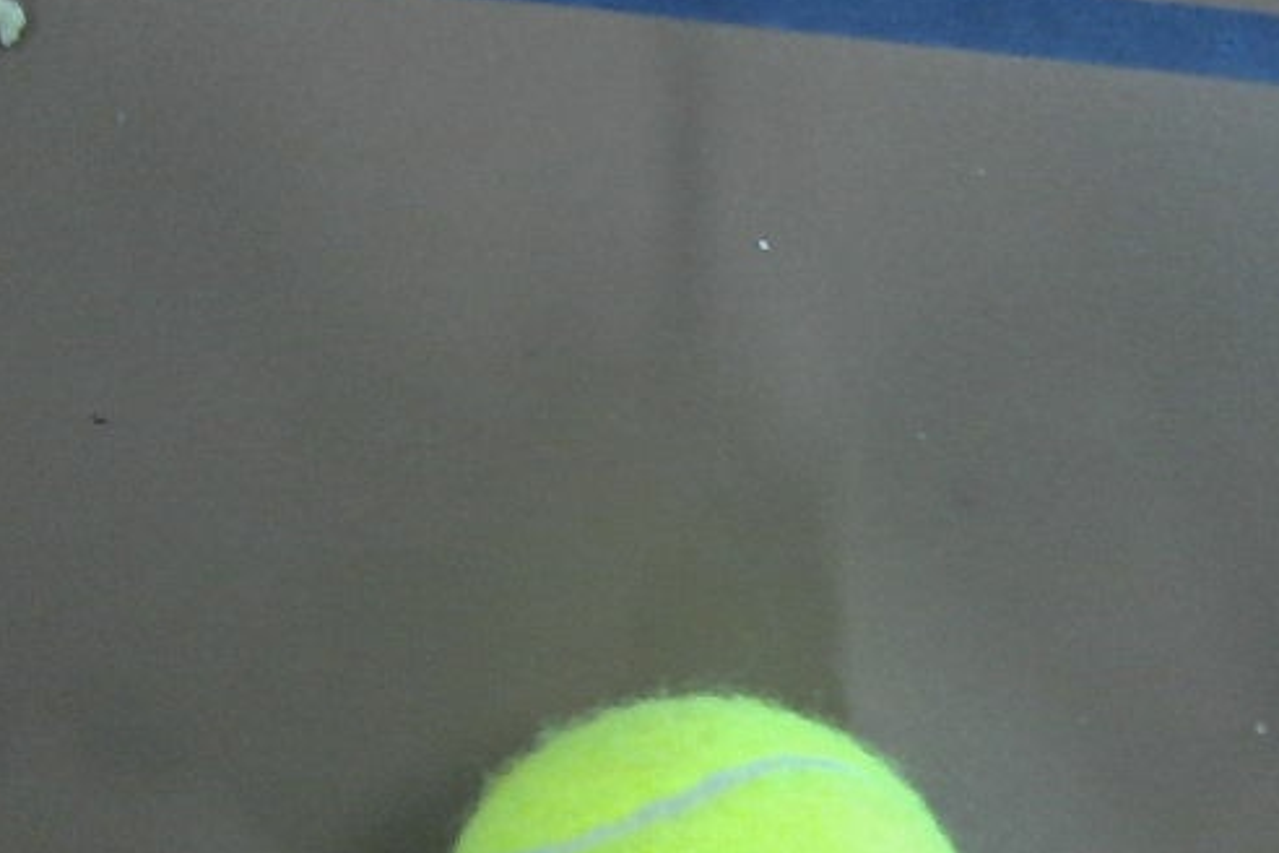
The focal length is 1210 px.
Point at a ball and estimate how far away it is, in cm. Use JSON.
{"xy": [703, 794], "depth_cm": 13.2}
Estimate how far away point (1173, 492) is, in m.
0.17
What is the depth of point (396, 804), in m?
0.16
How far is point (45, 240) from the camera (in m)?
0.16
